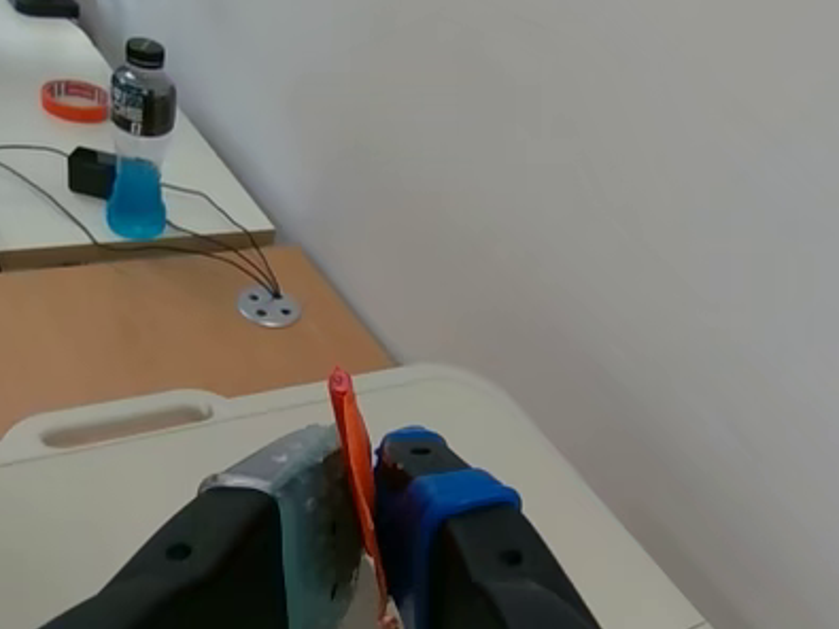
Q1. In top-left-origin pixel coordinates, would checking whether the y of the blue solution seen at [137, 213] is below the y of the bottle seen at [143, 90] numerically return true?
A1. No

Q2. If someone accidentally deleted half the image and the blue solution seen at [137, 213] vanished, which half went, left or right?
A2. Left

